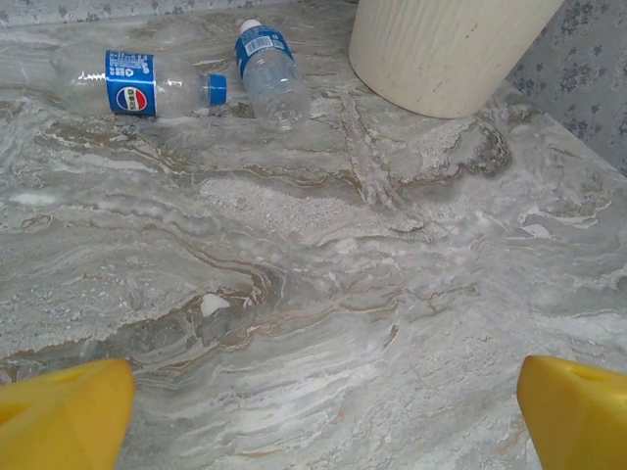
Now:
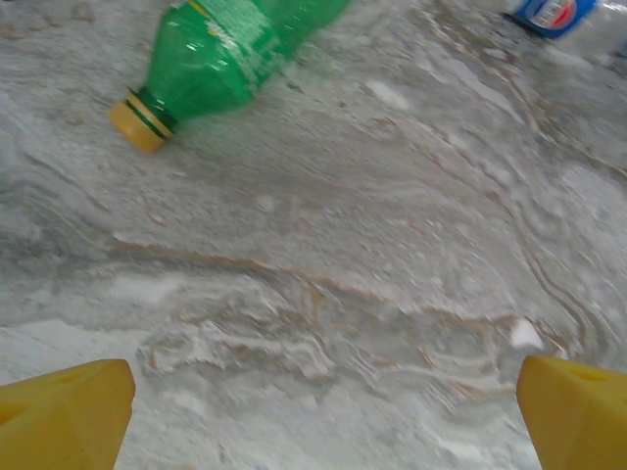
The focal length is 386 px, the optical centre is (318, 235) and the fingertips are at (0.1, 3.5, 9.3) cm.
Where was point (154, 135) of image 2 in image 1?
out of view
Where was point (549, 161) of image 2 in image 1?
[186, 186]
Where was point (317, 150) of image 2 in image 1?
out of view
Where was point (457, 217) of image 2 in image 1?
[124, 254]
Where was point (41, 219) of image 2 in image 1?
out of view
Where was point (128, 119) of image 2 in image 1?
out of view
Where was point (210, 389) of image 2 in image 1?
out of view
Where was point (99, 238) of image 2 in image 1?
out of view
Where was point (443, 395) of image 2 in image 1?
[160, 380]
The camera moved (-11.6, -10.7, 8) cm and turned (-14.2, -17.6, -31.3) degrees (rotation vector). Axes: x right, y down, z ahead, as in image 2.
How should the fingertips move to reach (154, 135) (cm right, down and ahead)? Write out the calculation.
In image 1: out of view, so can't triangulate
Depth ≈ 20.6 cm
Right of the camera = (x − centre x) × depth / focal length = (154 − 318) × 20.6 / 386 = -8.8 cm
Down from the camera = (y − centre y) × depth / focal length = (135 − 235) × 20.6 / 386 = -5.3 cm
Offset = (right, down, depth) − fingertips = (-8.8, -5.3, 20.6) − (0.1, 3.5, 9.3) = (-8.9, -8.8, 11.3) cm
Between the fingers? no
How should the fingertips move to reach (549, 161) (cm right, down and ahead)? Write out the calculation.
In image 1: (186, 186)
Lens distortion: small
Without the rotation = (186, 186) rotated by (14.2, 17.6, 31.3) degrees = (371, 59)
Shift in x = 371 − 549 = -178 px
Pixels from centre = 371 − 318 = 53 px
Depth = (focal length × move right − pixels from centre × move ahead) / shift = (386 × (-11.6) − 53 × 8) / (-178) = (-4477.6 − 424) / (-178) = -4901.6 / (-178) = 27.5 cm
Right of the camera ≈ 16.7 cm
Down from the camera ≈ -5.4 cm
Offset = (right, down, depth) − fingertips = (16.7, -5.4, 27.5) − (0.1, 3.5, 9.3) = (16.6, -8.9, 18.2) cm
Between the fingers? no
